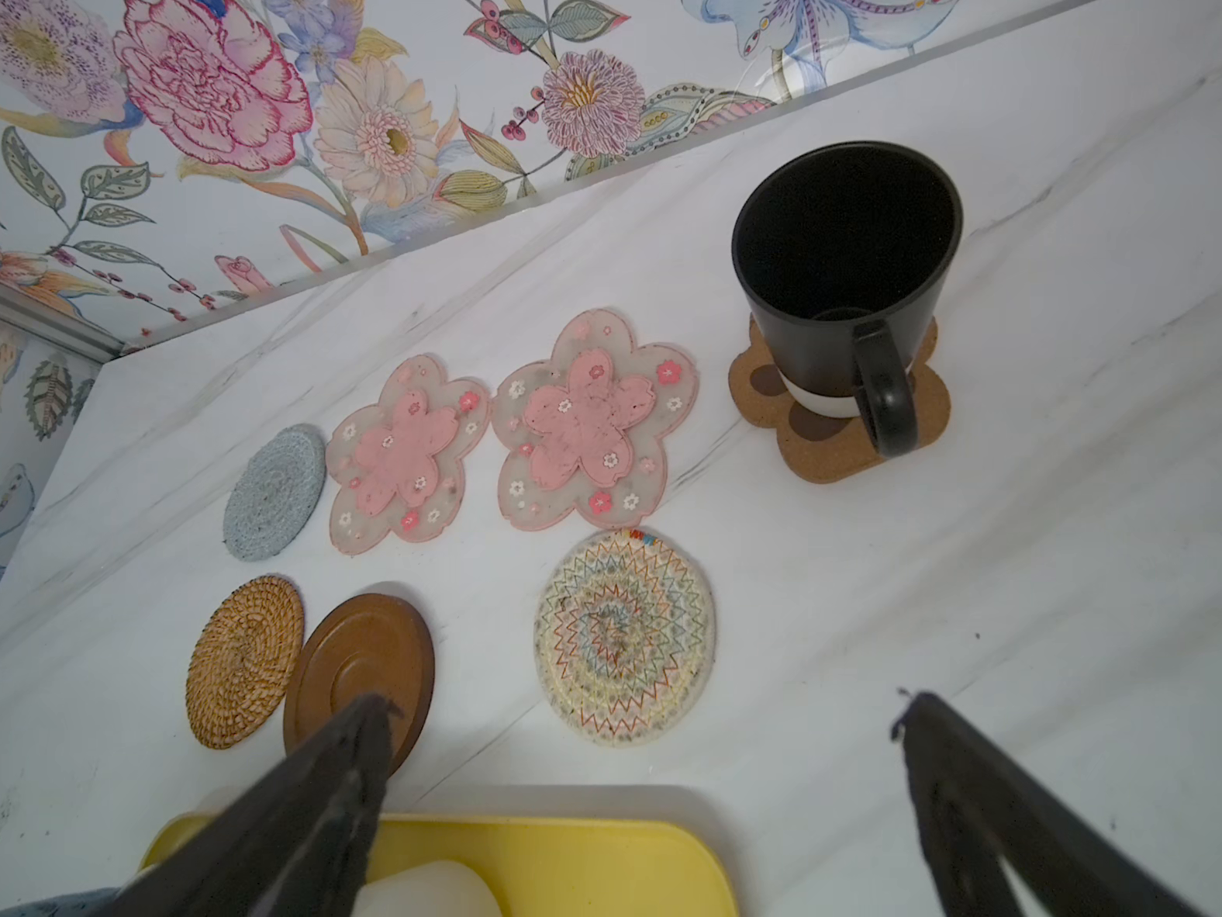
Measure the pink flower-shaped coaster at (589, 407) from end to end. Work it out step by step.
True span ≈ 14.1 cm
Opposite edges: (552, 523), (620, 319)
Span in the image = √((620 - 552)² + (523 - 319)²) = 215 px
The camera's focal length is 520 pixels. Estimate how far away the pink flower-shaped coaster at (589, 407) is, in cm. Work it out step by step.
Depth = focal length × true span / span in the image = 520 × 14.1 / 215 = 34.1 cm
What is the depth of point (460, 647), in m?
0.323
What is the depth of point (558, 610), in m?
0.303
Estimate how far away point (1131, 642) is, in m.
0.213
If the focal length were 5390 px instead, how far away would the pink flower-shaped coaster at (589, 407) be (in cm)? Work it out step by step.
Depth = focal length × true span / span in the image = 5390 × 14.1 / 215 = 353.5 cm
